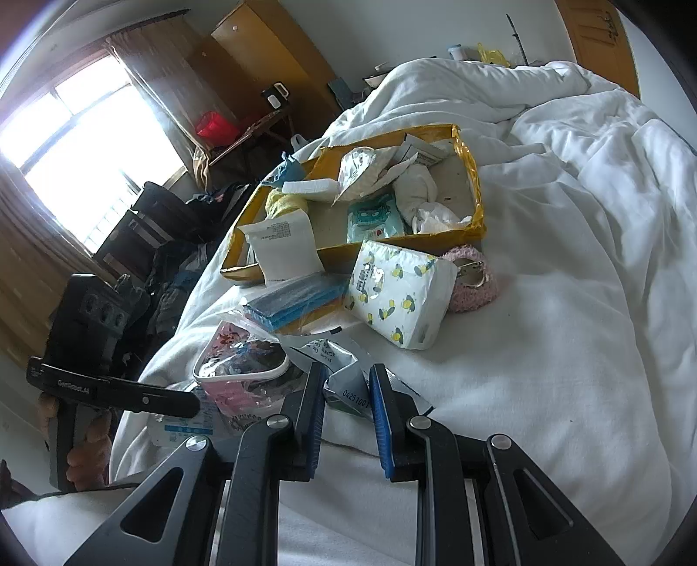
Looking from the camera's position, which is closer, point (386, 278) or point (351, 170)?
point (386, 278)

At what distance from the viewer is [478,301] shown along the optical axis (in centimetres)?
16.2

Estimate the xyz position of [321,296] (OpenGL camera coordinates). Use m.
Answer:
(-0.018, 0.004, -0.205)

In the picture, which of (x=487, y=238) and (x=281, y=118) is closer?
(x=487, y=238)

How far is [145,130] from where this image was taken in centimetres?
141.7

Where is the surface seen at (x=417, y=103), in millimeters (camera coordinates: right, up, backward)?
(161, 435, -459)

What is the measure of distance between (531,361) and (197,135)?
2401 millimetres

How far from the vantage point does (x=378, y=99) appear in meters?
0.530

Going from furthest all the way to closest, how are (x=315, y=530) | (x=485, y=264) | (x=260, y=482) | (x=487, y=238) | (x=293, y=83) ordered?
(x=293, y=83) → (x=487, y=238) → (x=485, y=264) → (x=315, y=530) → (x=260, y=482)

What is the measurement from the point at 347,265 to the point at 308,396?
15.3 cm

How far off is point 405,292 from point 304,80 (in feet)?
7.496

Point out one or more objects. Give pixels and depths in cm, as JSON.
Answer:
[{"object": "silver-white foil packet", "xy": [344, 383], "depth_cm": 11.1}, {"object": "lemon-print tissue pack", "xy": [401, 296], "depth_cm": 16.0}, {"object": "yellow cardboard box", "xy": [475, 192], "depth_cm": 20.4}, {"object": "white sachet", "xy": [283, 248], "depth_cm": 23.8}]

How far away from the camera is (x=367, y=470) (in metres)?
0.128

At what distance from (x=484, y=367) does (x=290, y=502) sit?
0.460ft

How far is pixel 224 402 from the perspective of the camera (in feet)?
0.537

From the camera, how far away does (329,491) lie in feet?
0.412

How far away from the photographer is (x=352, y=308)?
0.651ft

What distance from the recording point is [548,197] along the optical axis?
0.715 ft
